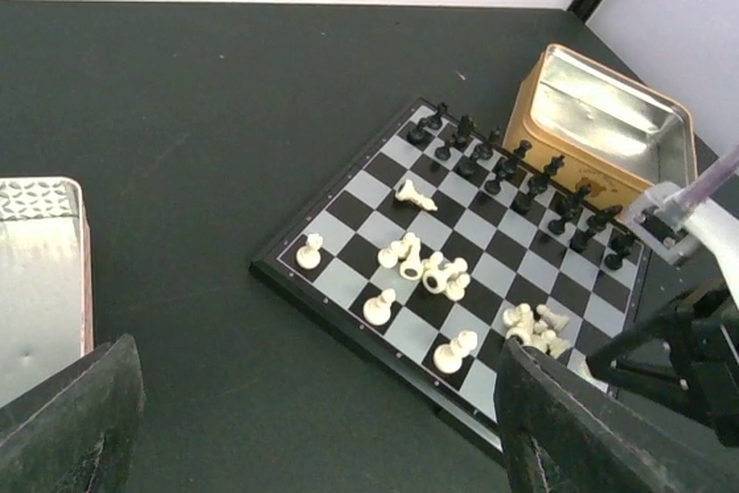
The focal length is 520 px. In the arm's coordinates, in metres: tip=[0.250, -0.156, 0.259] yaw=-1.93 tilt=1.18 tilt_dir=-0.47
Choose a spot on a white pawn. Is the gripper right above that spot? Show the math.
White pawn: at (308, 257)
Where the gripper would land: below the image
Error right in the image ≈ 0.046 m
Error up in the image ≈ 0.182 m
Image right, in the arm's axes = (cos(yaw), sin(yaw)) = (cos(-1.93), sin(-1.93)) = (-0.352, -0.936)
Image up, in the arm's axes = (-sin(yaw), cos(yaw)) = (0.936, -0.352)
Move = error right × image right + error up × image up = 0.046 × (-0.352, -0.936) + 0.182 × (0.936, -0.352) = (0.154, -0.107) m
Goal = tip + move = (0.250, -0.156) + (0.154, -0.107) = (0.404, -0.263) m
Distance to move = √(0.154² + (-0.107)²) = 0.188 m
Lined up (within 0.02 m)? 0.188 ≥ 0.02, so no
